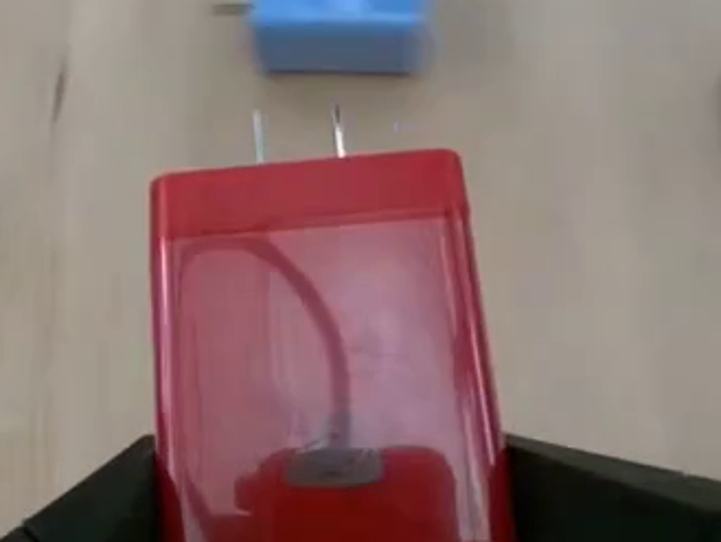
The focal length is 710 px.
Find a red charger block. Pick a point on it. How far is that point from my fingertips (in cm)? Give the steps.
Where the fingertips would meet: pixel (335, 470), depth ≈ 10.9 cm
Red charger block: pixel (329, 442), depth ≈ 9.1 cm
Forward = object depth - fingertip depth = 9.1 - 10.9 = -1.8 cm
Right of the fingertips ≈ -0.2 cm
Down from the fingertips ≈ -0.7 cm
Total distance = sqrt(forward^2 + right^2 + down^2) = sqrt((-1.8)^2 + (-0.2)^2 + (-0.7)^2) = 1.9 cm
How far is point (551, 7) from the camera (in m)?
0.241
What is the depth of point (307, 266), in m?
0.096
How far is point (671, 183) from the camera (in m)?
0.222
